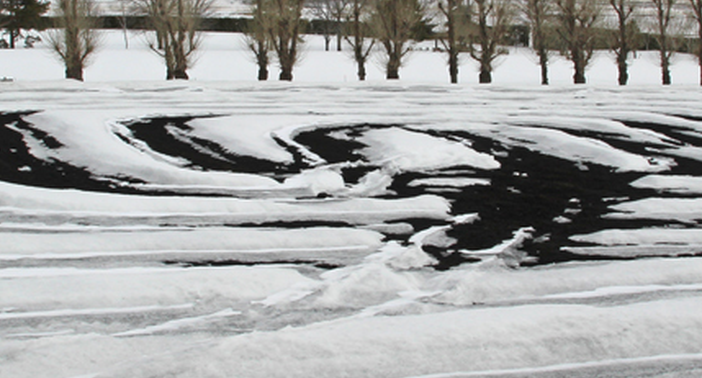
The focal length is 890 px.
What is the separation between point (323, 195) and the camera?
44.4ft

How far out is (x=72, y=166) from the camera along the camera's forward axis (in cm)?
1566

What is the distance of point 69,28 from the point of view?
35068mm

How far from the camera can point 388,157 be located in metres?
16.6

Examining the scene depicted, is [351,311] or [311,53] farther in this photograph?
[311,53]

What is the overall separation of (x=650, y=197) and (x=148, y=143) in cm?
977

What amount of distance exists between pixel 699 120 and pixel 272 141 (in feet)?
37.4

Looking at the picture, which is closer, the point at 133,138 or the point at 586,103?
the point at 133,138

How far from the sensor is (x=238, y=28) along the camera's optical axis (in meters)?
76.0

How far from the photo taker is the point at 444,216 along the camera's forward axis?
12.1 meters

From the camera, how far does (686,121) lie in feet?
73.0

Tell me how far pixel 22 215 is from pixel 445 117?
12461mm

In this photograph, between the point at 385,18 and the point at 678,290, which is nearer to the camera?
the point at 678,290

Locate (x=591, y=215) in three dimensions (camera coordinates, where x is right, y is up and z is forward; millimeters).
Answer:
(3323, -349, 12364)

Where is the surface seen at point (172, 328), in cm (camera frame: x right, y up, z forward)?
(-157, -121, 789)

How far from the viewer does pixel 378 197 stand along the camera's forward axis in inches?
528

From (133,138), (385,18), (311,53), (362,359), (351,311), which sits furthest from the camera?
(311,53)

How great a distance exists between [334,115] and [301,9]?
758 inches

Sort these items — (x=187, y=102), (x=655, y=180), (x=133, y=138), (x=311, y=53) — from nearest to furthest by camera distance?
(x=655, y=180)
(x=133, y=138)
(x=187, y=102)
(x=311, y=53)

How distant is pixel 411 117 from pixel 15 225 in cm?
1240

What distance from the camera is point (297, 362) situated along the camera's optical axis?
7.06m

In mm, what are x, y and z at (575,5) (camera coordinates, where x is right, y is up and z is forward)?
(11042, 9053, 43365)

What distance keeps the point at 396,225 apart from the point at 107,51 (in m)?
56.5
